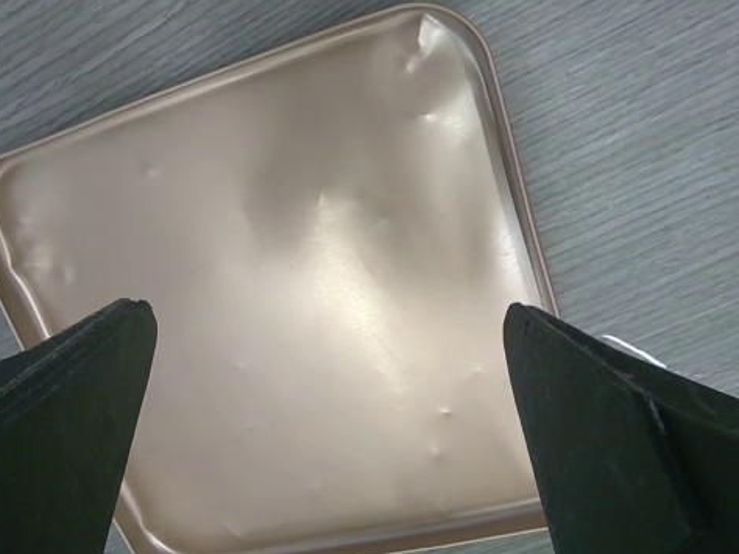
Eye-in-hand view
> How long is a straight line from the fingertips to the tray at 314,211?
Roughly 6.1 centimetres.
